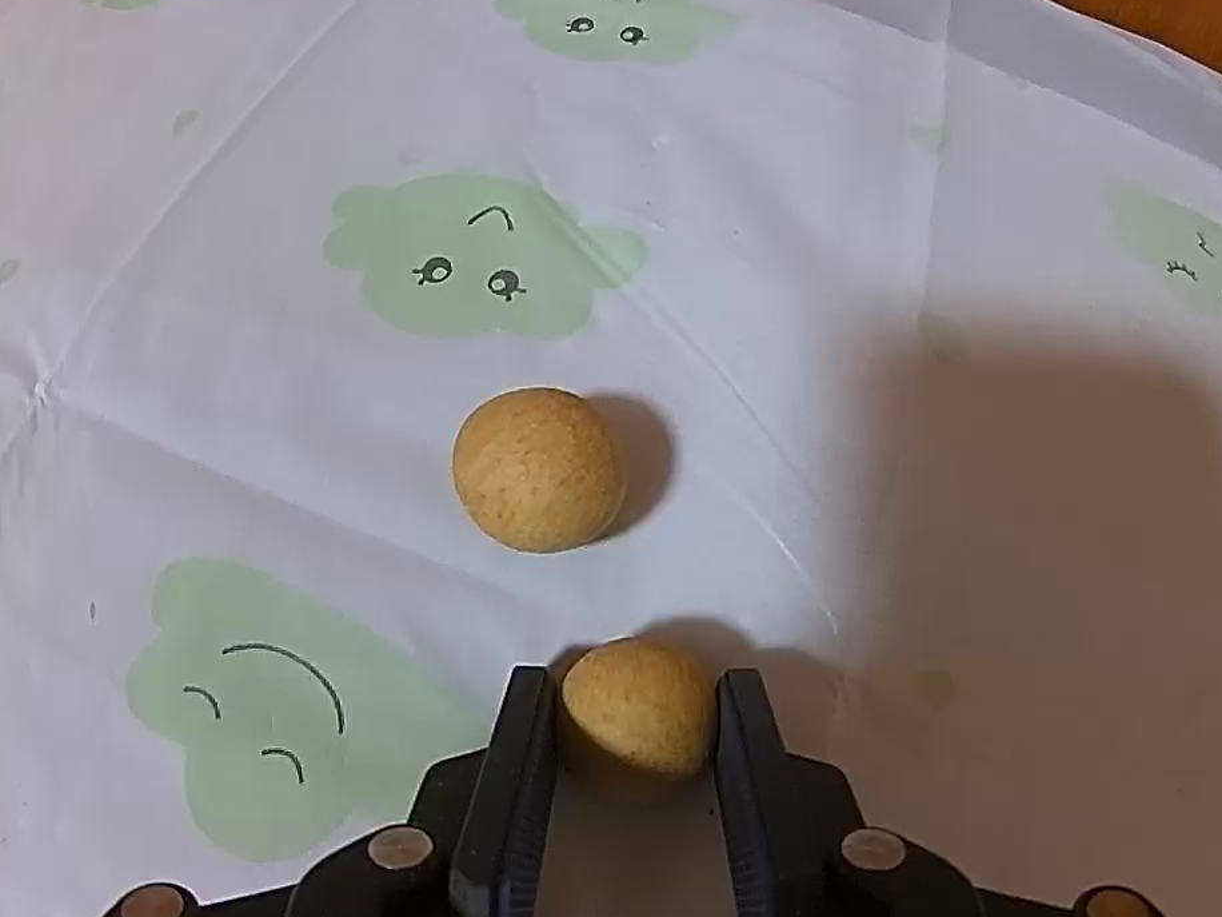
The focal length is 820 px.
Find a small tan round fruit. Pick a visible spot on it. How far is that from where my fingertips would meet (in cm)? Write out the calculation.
Where the fingertips would meet: pixel (639, 700), depth ~ 12.9 cm
Small tan round fruit: pixel (535, 466), depth ~ 12.1 cm
Forward = object depth - fingertip depth = 12.1 - 12.9 = -0.8 cm
Right of the fingertips ~ -1.5 cm
Down from the fingertips ~ -3.8 cm
Distance = sqrt(forward**2 + right**2 + down**2) = sqrt((-0.8)**2 + (-1.5)**2 + (-3.8)**2) = 4.2 cm
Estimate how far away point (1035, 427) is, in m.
0.15
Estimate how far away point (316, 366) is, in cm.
14.8
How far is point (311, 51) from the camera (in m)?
0.19
